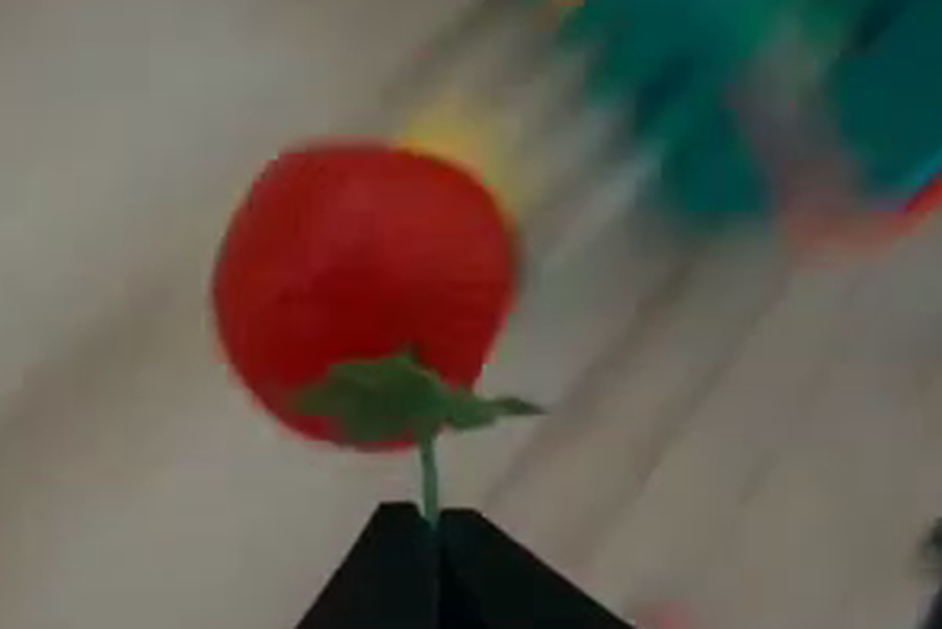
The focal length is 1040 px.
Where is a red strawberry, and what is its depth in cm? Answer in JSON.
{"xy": [368, 263], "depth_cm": 12.1}
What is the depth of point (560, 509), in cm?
39.2
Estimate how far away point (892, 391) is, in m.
0.49
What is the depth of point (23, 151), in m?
0.33
